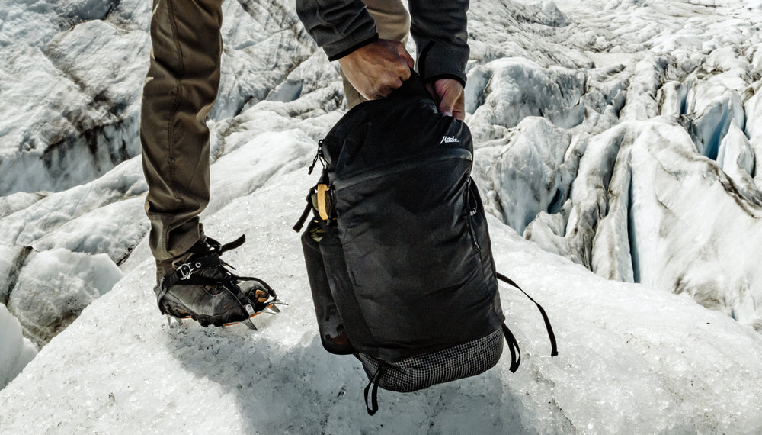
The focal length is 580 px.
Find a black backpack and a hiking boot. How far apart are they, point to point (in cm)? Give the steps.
Black backpack: pixel (404, 248), depth ~ 91.7 cm
Hiking boot: pixel (210, 288), depth ~ 120.9 cm
Difference across the image ~ 40.3 cm
Depth difference = 120.9 - 91.7 = 29.2 cm
Distance = sqrt(difference across the image**2 + depth difference**2) = sqrt(40.3**2 + 29.2**2) = 49.8 cm
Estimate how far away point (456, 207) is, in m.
0.95
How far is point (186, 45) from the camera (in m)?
1.14
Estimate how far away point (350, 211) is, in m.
0.94
